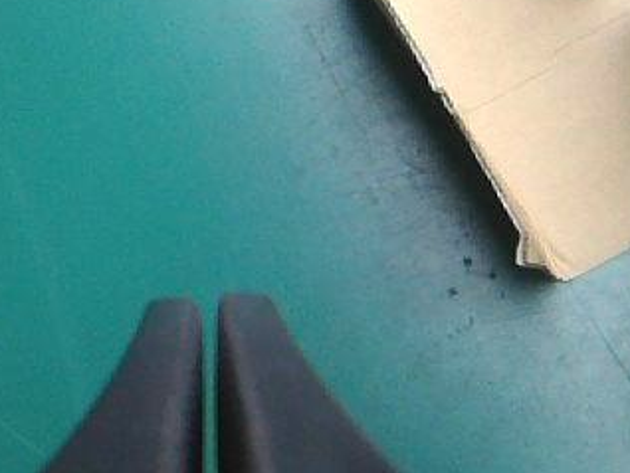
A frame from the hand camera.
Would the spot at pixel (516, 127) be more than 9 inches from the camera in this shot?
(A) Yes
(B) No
A
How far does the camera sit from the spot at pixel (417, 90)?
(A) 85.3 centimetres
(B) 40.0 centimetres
B
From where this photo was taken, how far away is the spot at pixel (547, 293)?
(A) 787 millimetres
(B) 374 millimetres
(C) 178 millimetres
B
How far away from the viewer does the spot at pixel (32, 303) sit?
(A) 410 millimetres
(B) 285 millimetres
A
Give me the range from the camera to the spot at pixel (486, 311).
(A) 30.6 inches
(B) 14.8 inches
B
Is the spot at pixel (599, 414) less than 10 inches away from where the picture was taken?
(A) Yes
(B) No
B
